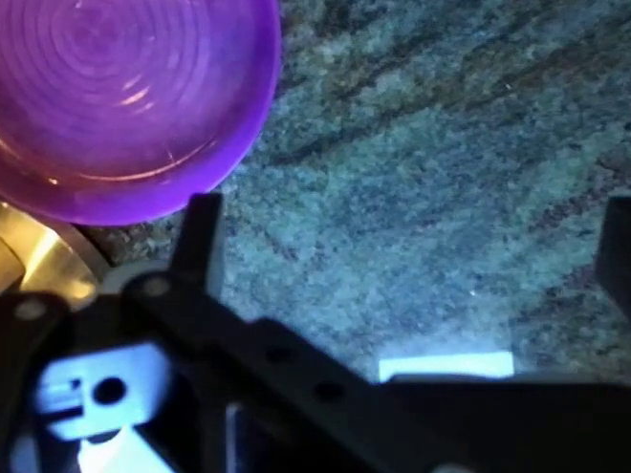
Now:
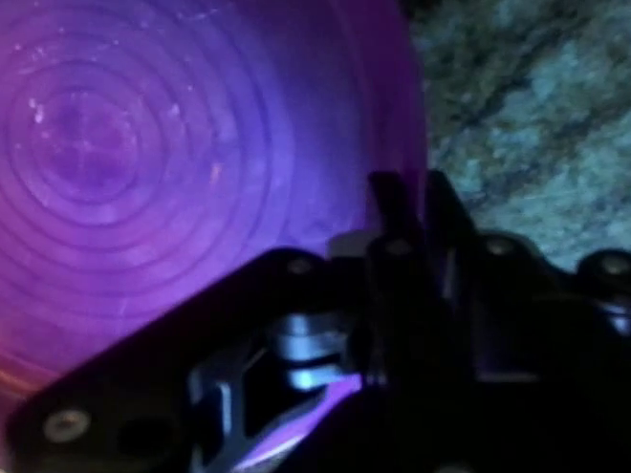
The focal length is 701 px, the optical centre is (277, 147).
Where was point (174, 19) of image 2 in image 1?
[204, 3]
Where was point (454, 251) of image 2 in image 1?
on the gripper
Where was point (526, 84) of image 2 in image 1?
[373, 84]
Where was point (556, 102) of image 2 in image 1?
[386, 97]
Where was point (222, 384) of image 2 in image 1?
on the gripper
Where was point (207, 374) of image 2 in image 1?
on the gripper
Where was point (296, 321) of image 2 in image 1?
on the gripper
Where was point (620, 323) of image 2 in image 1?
on the gripper
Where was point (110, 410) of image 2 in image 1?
on the gripper
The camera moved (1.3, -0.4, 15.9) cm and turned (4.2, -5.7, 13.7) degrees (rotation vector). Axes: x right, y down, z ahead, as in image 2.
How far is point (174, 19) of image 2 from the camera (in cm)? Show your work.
Match in image 1: (204, 3)
Lens distortion: small
Without the rotation = (204, 3) rotated by (-4.2, 5.7, -13.7) degrees = (248, 69)
Shift in x = 248 − 174 = 74 px
Pixels from centre = 248 − 277 = -29 px
Depth = (focal length × move right − pixels from centre × move ahead) / shift = (701 × 1.3 − (-29) × 15.9) / 74 = (911.3 − (-461.1)) / 74 = 1372.4 / 74 = 18.5 cm
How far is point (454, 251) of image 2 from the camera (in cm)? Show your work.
Match in image 1: it moves with the camera, so can't triangulate
Depth ≈ 13.4 cm
